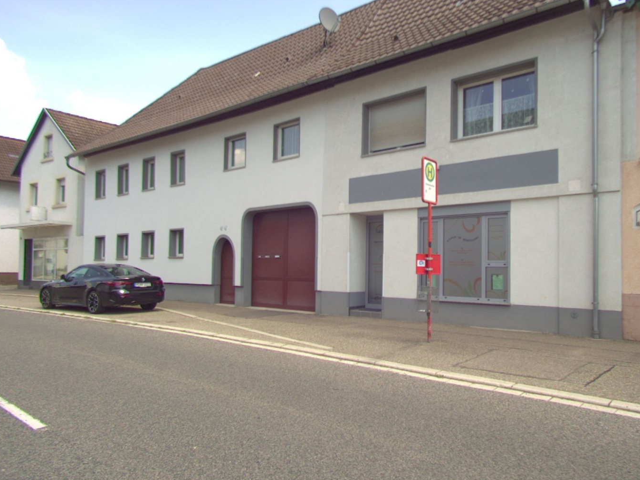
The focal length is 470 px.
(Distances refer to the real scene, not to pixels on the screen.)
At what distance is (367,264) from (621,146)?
642 cm

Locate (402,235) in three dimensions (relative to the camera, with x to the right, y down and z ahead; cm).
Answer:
(195, -10, 1106)

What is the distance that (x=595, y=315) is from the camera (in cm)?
815

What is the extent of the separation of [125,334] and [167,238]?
8219 millimetres

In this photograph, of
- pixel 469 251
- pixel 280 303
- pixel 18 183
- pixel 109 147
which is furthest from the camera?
pixel 18 183

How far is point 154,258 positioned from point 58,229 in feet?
27.5

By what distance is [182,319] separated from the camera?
40.5 ft

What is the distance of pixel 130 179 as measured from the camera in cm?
1962

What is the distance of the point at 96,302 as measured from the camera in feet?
44.9

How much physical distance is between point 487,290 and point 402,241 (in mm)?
2315

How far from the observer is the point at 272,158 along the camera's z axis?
14.2 m

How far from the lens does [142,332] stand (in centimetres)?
1028

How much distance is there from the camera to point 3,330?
10994 mm

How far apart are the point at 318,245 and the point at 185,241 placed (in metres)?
6.34

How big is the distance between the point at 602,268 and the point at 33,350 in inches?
391

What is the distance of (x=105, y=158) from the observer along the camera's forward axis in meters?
21.0

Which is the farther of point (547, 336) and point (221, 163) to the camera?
point (221, 163)

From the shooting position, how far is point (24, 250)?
2590 cm

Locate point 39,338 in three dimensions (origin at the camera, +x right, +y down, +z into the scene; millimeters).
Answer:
(-5532, 1890, 9744)

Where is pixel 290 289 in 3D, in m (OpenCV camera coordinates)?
(-0.85, 1.41, 13.98)

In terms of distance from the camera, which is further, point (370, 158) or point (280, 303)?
point (280, 303)

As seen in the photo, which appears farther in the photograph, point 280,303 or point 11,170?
point 11,170

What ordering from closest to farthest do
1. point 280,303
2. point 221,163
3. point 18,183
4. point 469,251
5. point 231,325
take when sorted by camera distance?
point 469,251
point 231,325
point 280,303
point 221,163
point 18,183
